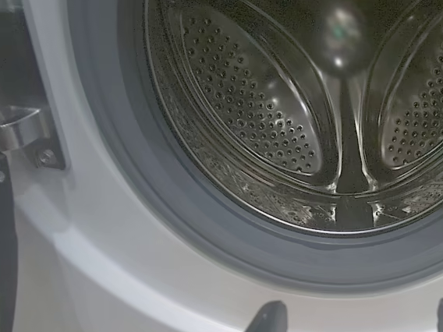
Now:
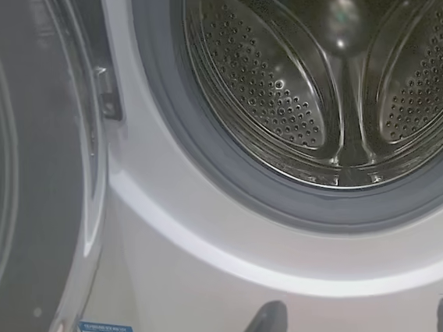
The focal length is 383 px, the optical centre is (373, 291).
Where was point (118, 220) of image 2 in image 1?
[66, 281]
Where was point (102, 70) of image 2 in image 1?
[35, 111]
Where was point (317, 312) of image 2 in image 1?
out of view
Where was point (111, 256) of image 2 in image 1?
[63, 321]
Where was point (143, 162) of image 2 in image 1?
[95, 215]
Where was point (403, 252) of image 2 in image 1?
[412, 312]
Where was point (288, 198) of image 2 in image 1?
[275, 254]
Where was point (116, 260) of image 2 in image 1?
[69, 326]
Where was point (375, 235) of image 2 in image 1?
[379, 294]
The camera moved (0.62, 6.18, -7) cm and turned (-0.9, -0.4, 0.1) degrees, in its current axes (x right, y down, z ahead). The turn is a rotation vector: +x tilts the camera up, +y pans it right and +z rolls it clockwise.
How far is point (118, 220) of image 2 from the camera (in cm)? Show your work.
Same point in image 1: (66, 281)
Lens distortion: too large to triangulate
Depth ≈ 38.8 cm
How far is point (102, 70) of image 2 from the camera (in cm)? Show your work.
Same point in image 1: (35, 111)
Lens distortion: too large to triangulate
Depth ≈ 31.0 cm
